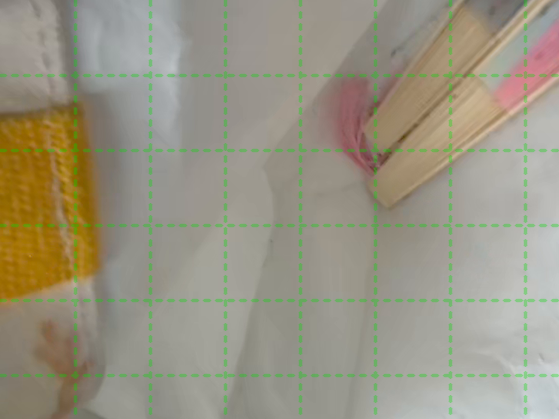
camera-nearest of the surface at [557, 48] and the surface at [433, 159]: surface at [557, 48]
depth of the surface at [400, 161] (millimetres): 306
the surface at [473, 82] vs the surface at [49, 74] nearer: surface at [49, 74]
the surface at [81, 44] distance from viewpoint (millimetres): 125
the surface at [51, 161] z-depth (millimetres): 131
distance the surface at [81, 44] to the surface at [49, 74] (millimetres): 9
